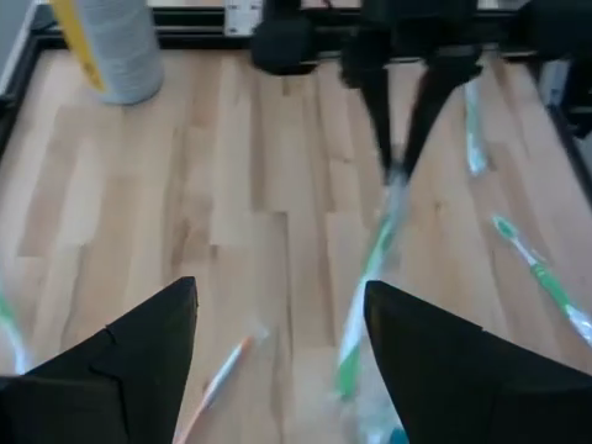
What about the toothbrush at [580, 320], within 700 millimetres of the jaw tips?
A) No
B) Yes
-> B)
